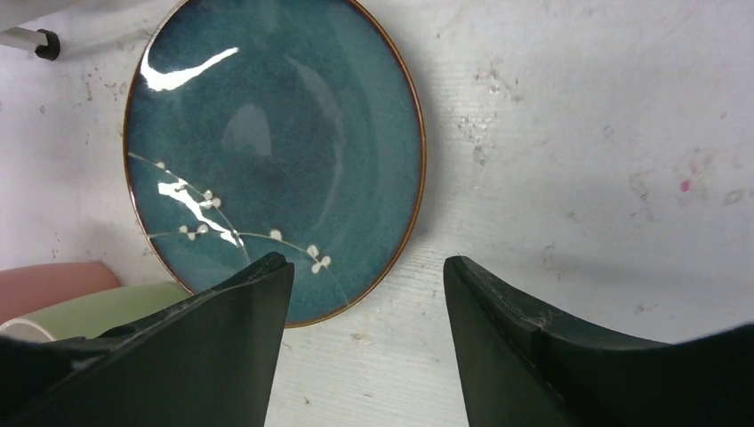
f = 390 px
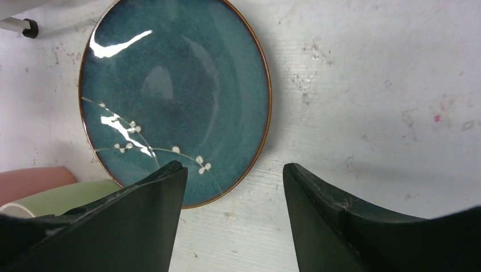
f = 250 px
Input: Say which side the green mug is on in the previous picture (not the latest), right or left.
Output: left
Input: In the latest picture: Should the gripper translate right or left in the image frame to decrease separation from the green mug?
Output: left
